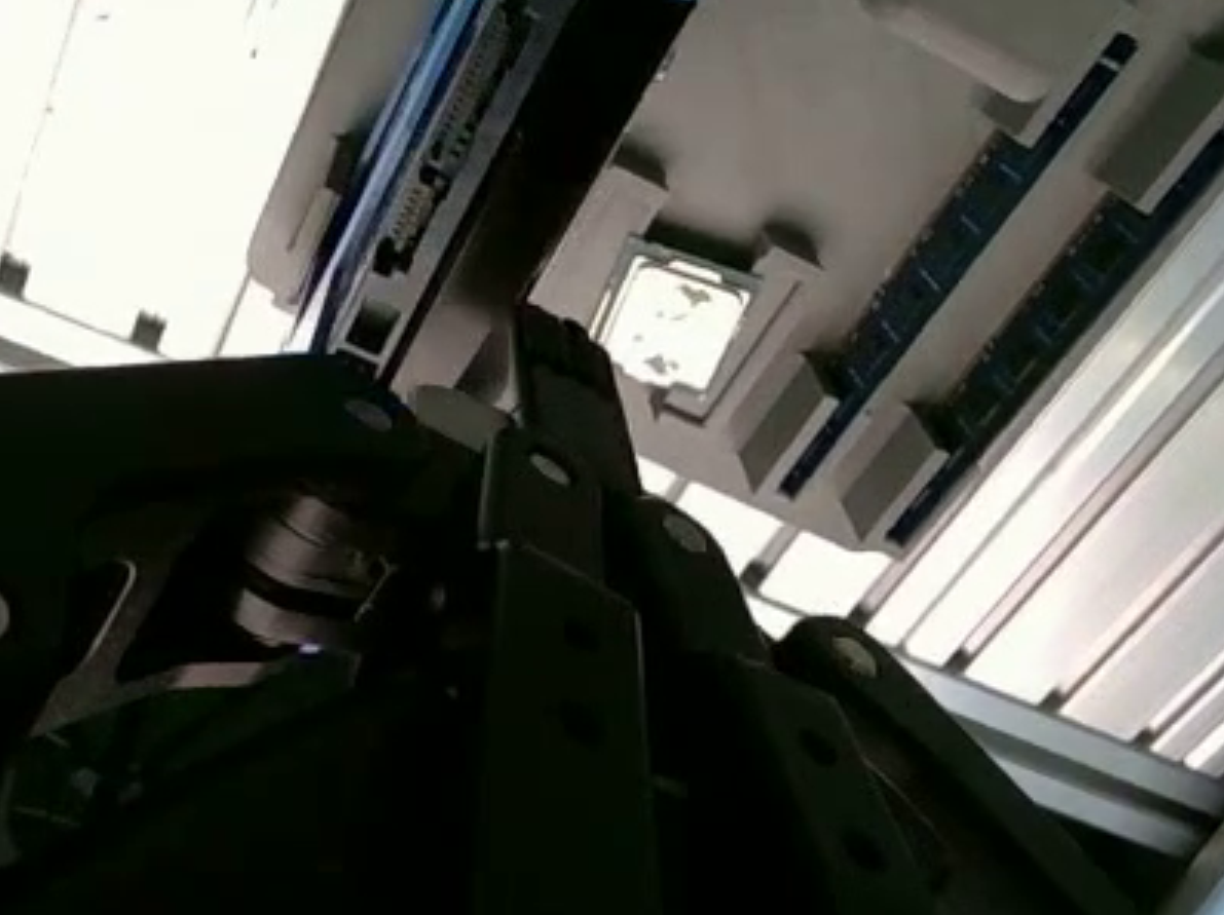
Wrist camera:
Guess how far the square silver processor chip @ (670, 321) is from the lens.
The camera is separated from the square silver processor chip @ (670, 321) by 31.9 cm.
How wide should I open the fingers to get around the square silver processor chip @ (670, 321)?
The real-world width of the square silver processor chip @ (670, 321) is close to 3.4 cm.
